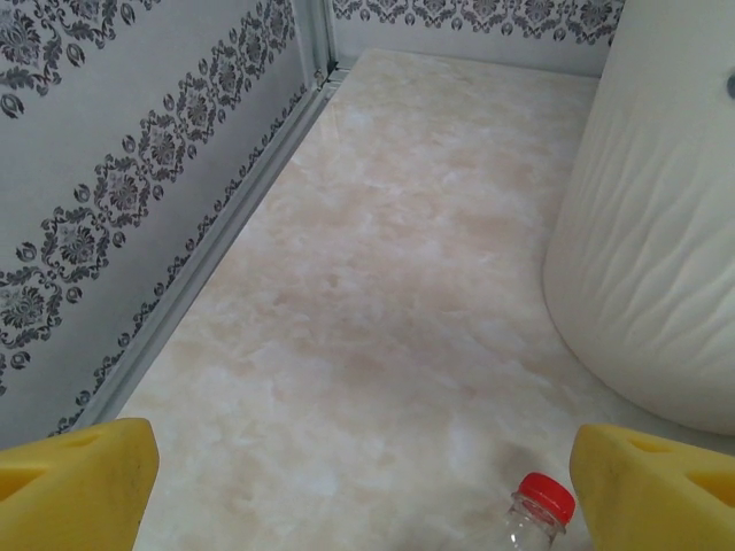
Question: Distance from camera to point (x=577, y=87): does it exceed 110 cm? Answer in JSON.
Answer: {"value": false}

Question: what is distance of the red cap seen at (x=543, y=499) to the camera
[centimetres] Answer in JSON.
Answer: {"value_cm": 25.0}

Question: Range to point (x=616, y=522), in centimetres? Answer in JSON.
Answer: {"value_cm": 7.9}

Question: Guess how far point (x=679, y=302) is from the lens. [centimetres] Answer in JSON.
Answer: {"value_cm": 22.5}

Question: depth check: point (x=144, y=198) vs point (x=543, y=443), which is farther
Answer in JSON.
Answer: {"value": "point (x=144, y=198)"}

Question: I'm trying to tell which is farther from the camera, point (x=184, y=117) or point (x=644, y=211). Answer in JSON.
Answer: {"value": "point (x=184, y=117)"}

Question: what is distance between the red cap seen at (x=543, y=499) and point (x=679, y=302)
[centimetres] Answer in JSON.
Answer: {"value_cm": 12.8}

